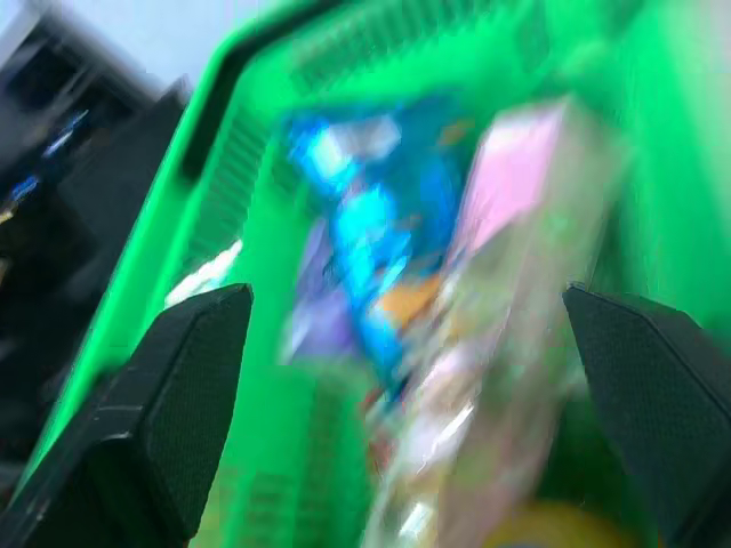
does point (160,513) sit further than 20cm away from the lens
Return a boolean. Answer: false
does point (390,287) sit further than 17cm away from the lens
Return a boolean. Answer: true
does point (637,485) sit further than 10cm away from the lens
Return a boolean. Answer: false
